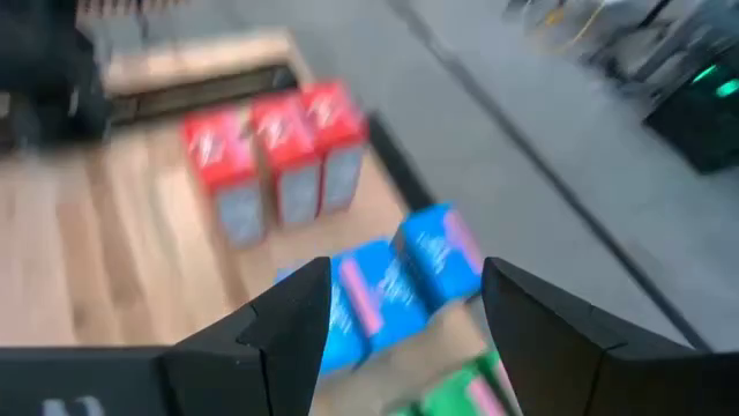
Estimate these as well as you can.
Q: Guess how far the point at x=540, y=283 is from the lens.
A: 8.6 cm
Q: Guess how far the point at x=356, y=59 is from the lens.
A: 212.8 cm
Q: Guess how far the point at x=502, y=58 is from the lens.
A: 237.0 cm
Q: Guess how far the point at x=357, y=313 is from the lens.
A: 25.3 cm
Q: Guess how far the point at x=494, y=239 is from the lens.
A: 163.3 cm
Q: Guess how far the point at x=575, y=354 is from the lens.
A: 6.4 cm
